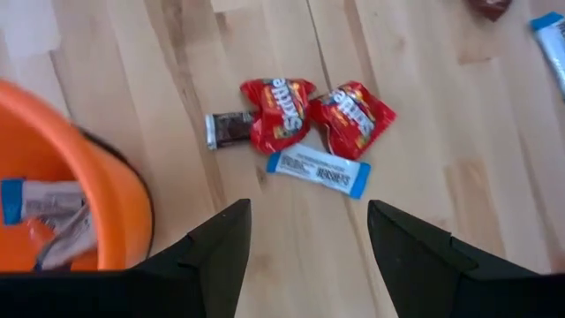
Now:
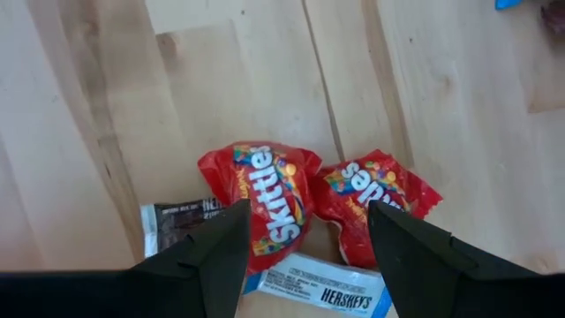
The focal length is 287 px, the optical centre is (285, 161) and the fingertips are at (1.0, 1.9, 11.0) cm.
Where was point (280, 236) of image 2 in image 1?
[290, 125]
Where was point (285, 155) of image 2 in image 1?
[293, 79]
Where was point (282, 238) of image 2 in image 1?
[291, 126]
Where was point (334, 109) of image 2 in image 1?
[324, 57]
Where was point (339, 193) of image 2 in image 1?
[327, 105]
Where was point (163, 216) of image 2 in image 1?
[219, 121]
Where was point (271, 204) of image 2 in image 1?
[284, 105]
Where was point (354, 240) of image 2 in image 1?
[337, 137]
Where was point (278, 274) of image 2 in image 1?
[289, 158]
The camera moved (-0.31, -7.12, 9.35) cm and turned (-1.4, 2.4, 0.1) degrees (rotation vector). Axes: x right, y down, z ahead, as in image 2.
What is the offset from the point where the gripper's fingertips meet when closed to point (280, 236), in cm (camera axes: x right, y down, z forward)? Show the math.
Match in image 1: (290, 125)
Lens distortion: small
With the camera's turn undone = (290, 125) rotated by (1.4, -2.4, -0.1) degrees = (278, 118)
Parallax in y = 118 - 236 = -118 px
Pixels from centre = 118 - 161 = -43 px
Depth = (focal length · move down - pixels from centre · move ahead) / parallax = (287 · (-7.12) - (-43) · 9.35) / (-118) = (-2043.44 - (-402.05)) / (-118) = -1641.39 / (-118) = 13.9 cm
Right of the camera = (x - centre x) · depth / focal length = (280 - 285) · 13.9 / 287 = -0.2 cm
Down from the camera = (y - centre y) · depth / focal length = (236 - 161) · 13.9 / 287 = 3.6 cm
From the fingertips = (right, down, depth) - fingertips = (-0.2, 3.6, 13.9) - (1.0, 1.9, 11.0) = (-1.2, 1.7, 2.9) cm
Is that point where the fingertips would close? no
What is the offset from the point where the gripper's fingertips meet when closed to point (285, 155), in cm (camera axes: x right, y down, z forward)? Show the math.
Match in image 1: (293, 79)
Lens distortion: small
With the camera's turn undone = (293, 79) rotated by (1.4, -2.4, -0.1) degrees = (281, 71)
Parallax in y = 71 - 155 = -84 px
Pixels from centre = 71 - 161 = -90 px
Depth = (focal length · move down - pixels from centre · move ahead) / parallax = (287 · (-7.12) - (-90) · 9.35) / (-84) = (-2043.44 - (-841.5)) / (-84) = -1201.94 / (-84) = 14.3 cm
Right of the camera = (x - centre x) · depth / focal length = (285 - 285) · 14.3 / 287 = 0.0 cm
Down from the camera = (y - centre y) · depth / focal length = (155 - 161) · 14.3 / 287 = -0.3 cm
From the fingertips = (right, down, depth) - fingertips = (0.0, -0.3, 14.3) - (1.0, 1.9, 11.0) = (-1.0, -2.2, 3.3) cm
Is that point where the fingertips would close? no
